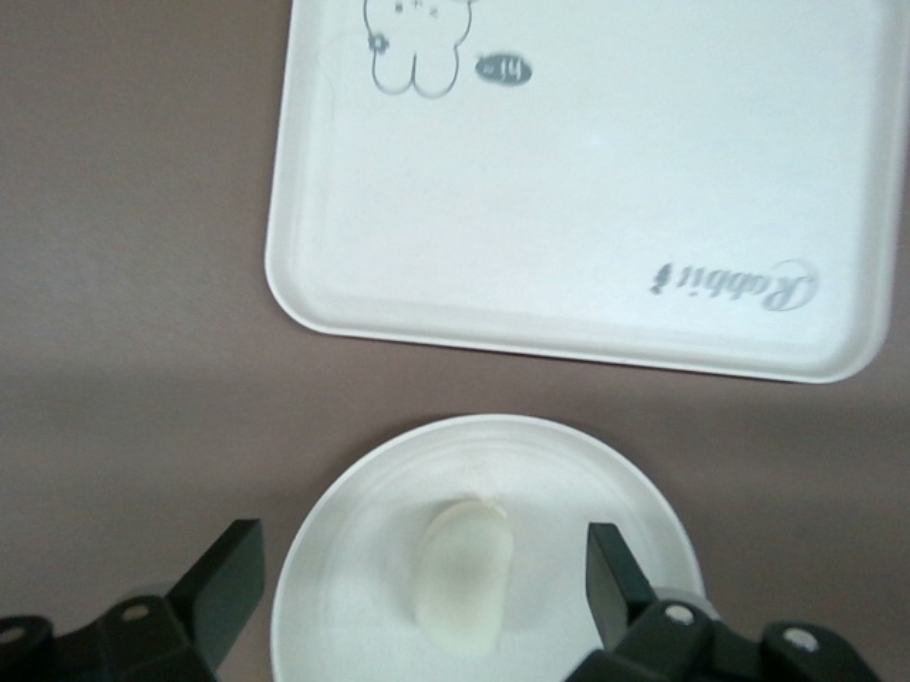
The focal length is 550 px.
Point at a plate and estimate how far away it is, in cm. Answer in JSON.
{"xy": [343, 621], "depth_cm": 25.8}
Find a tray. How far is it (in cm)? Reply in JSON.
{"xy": [656, 183], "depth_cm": 27.2}
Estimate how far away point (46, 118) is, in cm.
25.9
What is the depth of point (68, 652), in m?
0.101
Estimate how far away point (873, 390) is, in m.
0.279
